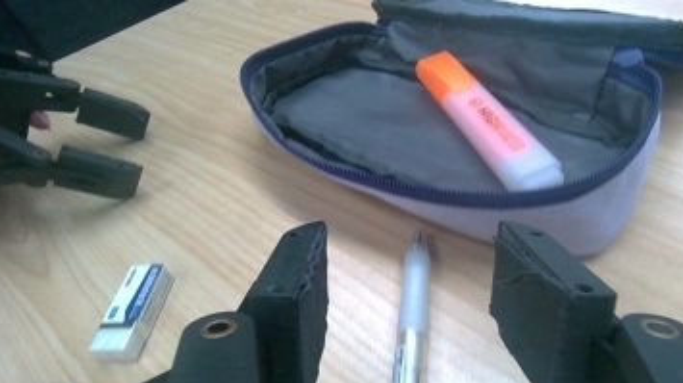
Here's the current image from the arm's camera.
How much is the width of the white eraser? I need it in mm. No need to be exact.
20 millimeters
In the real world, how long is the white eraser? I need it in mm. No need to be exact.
44 millimeters
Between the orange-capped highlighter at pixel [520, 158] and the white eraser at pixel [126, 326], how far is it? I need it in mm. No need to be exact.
187 millimeters
